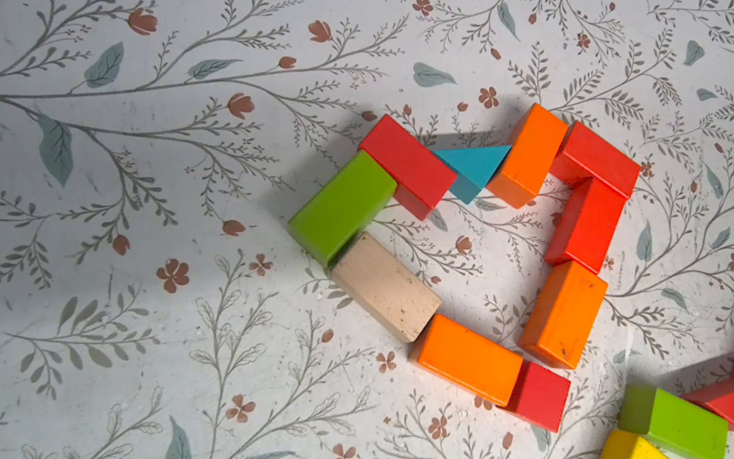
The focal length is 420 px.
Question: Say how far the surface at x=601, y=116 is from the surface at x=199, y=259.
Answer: around 0.31 meters

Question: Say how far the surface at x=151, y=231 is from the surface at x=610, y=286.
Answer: around 0.30 meters

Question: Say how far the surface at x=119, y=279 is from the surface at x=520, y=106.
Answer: around 0.28 meters

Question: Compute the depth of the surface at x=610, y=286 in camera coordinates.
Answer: around 0.29 meters

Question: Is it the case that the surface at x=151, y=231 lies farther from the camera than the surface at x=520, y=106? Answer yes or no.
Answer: no

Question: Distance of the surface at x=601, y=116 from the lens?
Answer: around 0.32 meters

